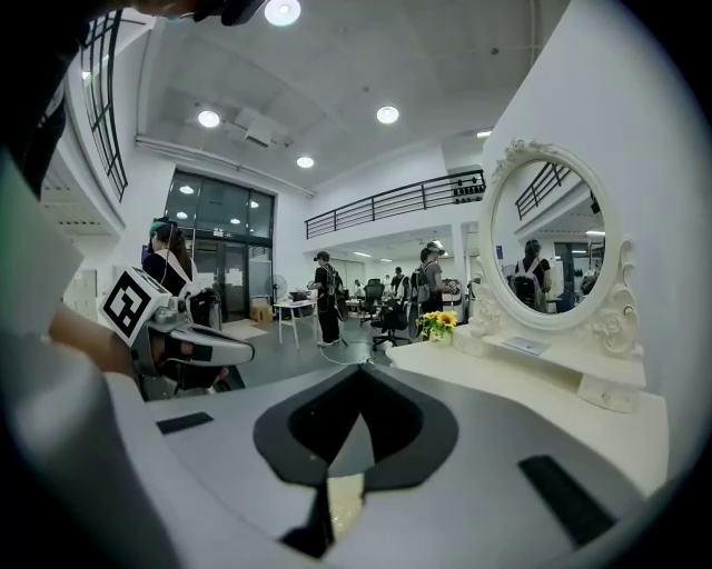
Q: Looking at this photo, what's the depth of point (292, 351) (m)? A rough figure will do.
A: approximately 2.6 meters
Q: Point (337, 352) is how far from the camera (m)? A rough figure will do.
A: approximately 2.6 meters
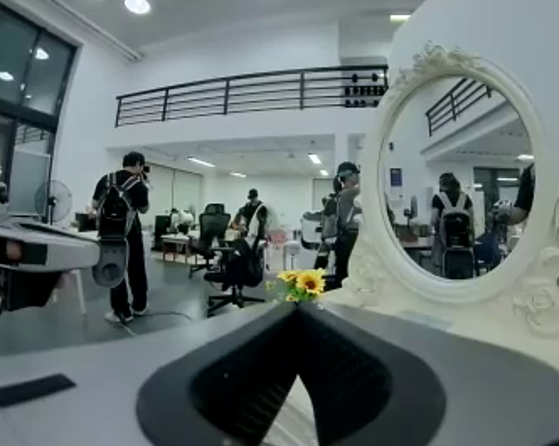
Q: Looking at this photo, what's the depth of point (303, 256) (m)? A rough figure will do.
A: approximately 3.4 meters
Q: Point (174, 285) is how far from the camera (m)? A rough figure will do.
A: approximately 3.6 meters
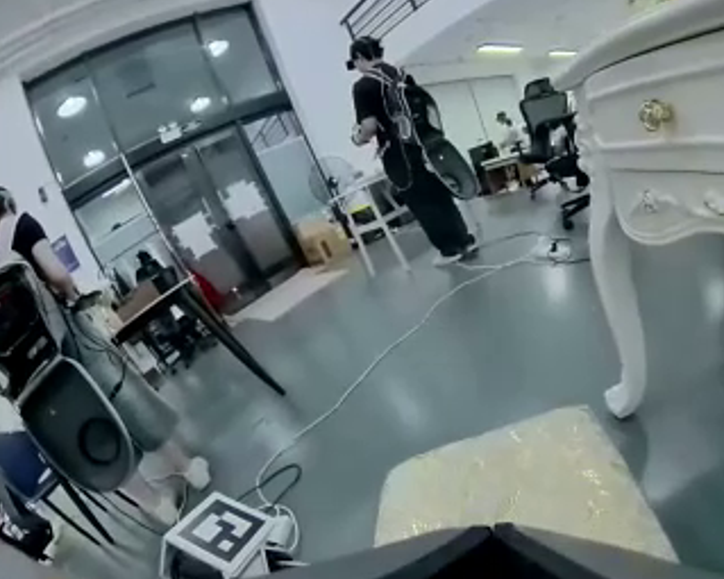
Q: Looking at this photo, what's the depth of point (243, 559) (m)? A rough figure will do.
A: approximately 0.2 meters
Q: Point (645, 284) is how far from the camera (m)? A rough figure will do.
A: approximately 1.1 meters
